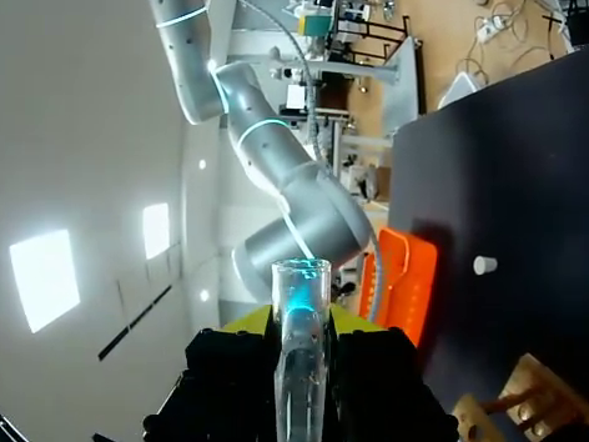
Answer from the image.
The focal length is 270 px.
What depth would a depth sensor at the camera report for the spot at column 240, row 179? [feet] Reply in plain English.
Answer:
The depth is 16.8 ft.
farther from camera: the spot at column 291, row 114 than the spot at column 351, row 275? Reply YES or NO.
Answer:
YES
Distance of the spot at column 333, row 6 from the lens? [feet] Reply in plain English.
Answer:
Estimated at 5.7 ft.
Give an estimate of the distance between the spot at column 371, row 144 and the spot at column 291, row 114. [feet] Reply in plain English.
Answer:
About 11.7 ft, straight-line.
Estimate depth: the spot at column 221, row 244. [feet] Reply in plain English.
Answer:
About 17.3 ft from the camera.
